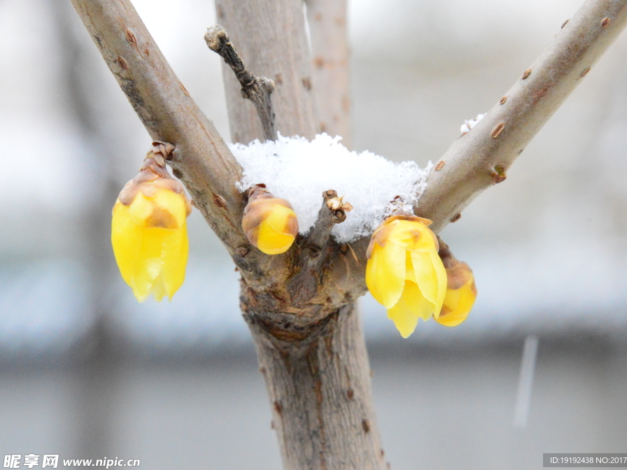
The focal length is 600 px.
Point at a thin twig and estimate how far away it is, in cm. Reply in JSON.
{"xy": [245, 79], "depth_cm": 8.6}
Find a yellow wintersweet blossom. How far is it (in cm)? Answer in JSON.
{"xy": [152, 229], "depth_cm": 7.1}
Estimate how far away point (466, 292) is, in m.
0.090
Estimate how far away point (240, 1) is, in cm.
12.3
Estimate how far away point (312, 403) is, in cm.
11.3
